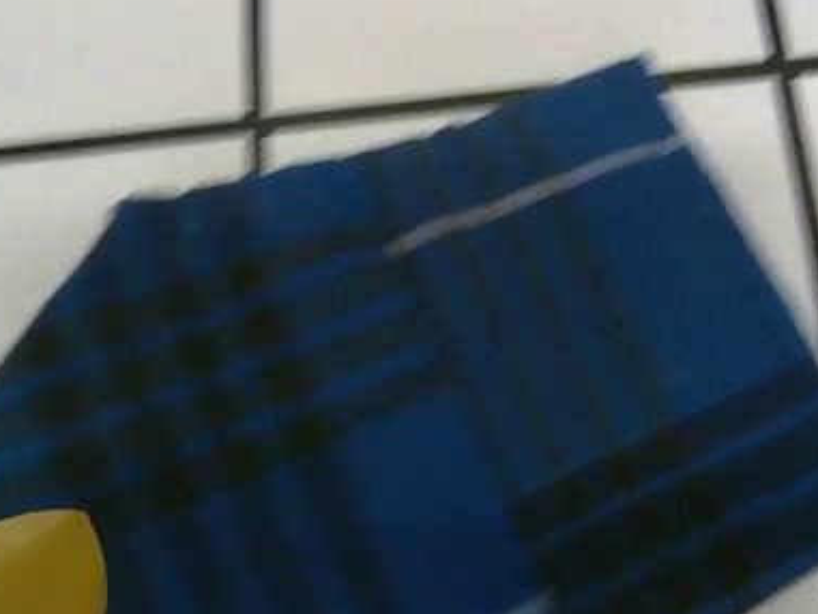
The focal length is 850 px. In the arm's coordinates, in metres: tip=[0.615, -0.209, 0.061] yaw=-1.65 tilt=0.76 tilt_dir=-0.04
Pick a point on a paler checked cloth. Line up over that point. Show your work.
Paler checked cloth: pixel (434, 428)
Spot straight below the gripper: (502, 540)
Gap right in the image ≈ -0.011 m
Gap up in the image ≈ 0.017 m
Image right, in the arm's axes = (cos(yaw), sin(yaw)) = (cos(-1.65), sin(-1.65)) = (-0.079, -0.997)
Image up, in the arm's axes = (-sin(yaw), cos(yaw)) = (0.997, -0.079)
Move = gap right × image right + gap up × image up = -0.011 × (-0.079, -0.997) + 0.017 × (0.997, -0.079) = (0.018, 0.010) m
Goal = tip + move = (0.615, -0.209) + (0.018, 0.010) = (0.633, -0.199) m
Length of the move = √(0.018² + 0.010²) = 0.021 m
Lined up before moving (within 0.02 m)? 0.021 ≥ 0.02, so no
